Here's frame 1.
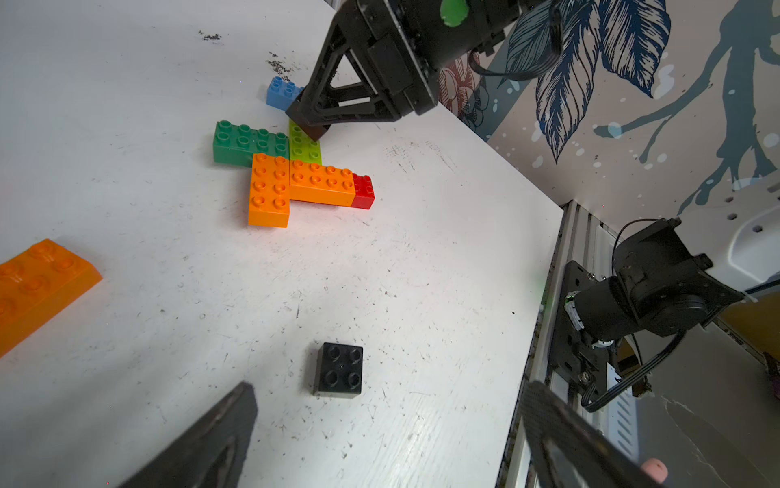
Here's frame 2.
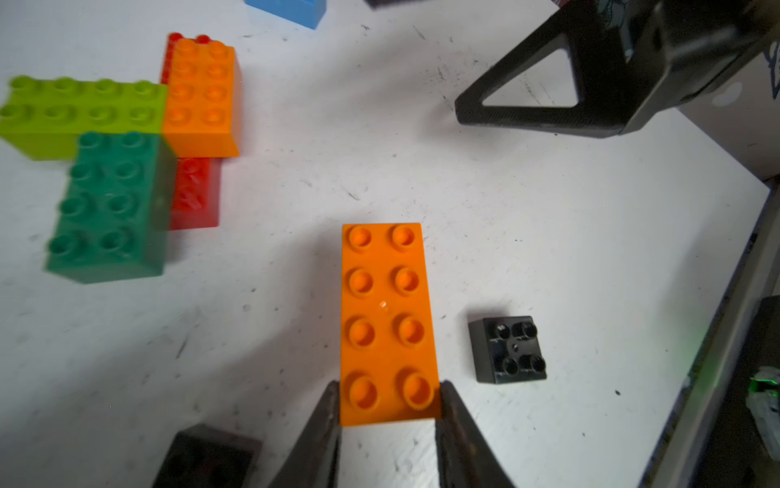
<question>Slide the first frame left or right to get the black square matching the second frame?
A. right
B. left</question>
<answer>A.</answer>
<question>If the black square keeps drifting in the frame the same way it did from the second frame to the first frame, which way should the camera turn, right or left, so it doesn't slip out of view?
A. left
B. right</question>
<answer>A.</answer>
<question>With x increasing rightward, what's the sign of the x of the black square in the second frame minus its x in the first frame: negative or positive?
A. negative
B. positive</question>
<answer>B.</answer>
